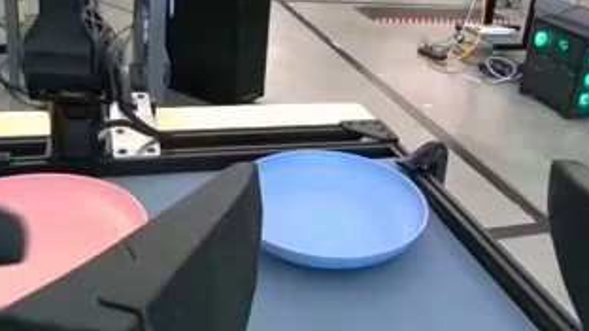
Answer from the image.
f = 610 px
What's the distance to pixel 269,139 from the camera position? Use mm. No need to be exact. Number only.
793
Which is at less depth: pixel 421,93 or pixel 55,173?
pixel 55,173
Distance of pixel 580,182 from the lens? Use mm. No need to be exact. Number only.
91
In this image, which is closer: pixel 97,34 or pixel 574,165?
pixel 574,165
